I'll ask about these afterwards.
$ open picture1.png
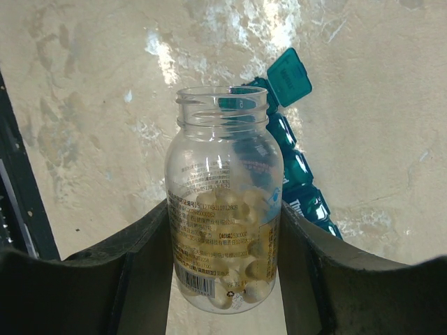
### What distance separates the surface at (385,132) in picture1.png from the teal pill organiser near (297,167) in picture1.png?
7.7 cm

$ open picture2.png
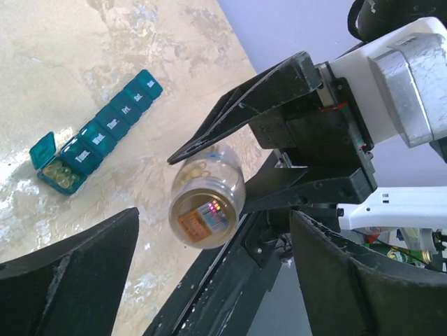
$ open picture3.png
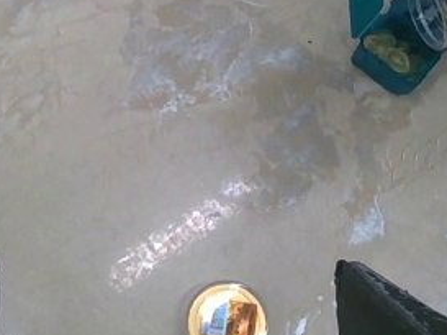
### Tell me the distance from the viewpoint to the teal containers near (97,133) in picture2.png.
31.5 cm

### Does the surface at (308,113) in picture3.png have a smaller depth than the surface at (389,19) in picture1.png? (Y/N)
N

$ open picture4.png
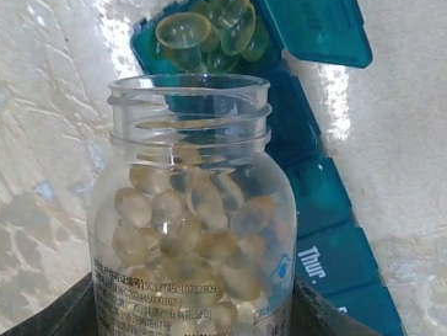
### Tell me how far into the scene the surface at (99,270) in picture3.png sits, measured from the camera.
31.3 cm

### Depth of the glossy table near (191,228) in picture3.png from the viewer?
32.3 cm

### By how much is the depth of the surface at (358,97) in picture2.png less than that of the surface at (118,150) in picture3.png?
17.4 cm

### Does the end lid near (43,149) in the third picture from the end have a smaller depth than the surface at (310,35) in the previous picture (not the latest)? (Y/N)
Y

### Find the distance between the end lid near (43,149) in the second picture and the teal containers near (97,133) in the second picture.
7.0 cm

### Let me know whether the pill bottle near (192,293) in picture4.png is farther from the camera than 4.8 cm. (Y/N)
Y

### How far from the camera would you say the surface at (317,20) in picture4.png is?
11.5 cm

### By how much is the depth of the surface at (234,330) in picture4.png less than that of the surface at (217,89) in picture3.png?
24.5 cm

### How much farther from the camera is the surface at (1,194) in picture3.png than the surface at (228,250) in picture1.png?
21.2 cm

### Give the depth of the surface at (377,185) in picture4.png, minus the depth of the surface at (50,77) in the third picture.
-15.5 cm

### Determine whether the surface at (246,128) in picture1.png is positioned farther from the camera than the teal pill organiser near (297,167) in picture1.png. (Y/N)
N

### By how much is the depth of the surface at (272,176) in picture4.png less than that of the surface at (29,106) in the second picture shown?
18.2 cm

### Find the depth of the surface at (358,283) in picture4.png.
17.5 cm

